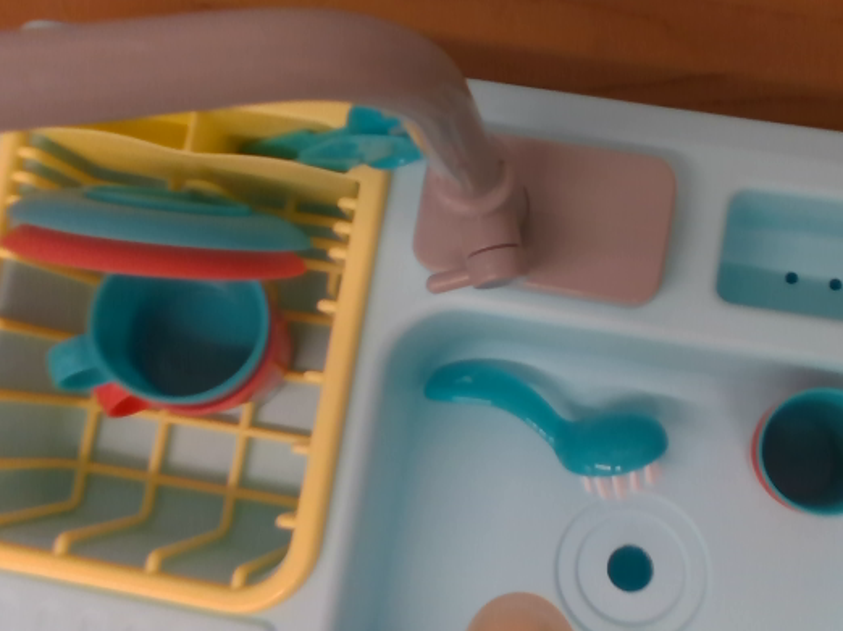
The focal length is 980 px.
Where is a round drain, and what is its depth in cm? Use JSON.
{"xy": [630, 557], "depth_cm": 38.8}
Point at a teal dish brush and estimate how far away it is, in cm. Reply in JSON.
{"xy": [612, 449], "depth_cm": 36.2}
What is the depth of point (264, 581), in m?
0.335
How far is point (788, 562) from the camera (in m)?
0.380
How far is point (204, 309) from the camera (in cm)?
37.6
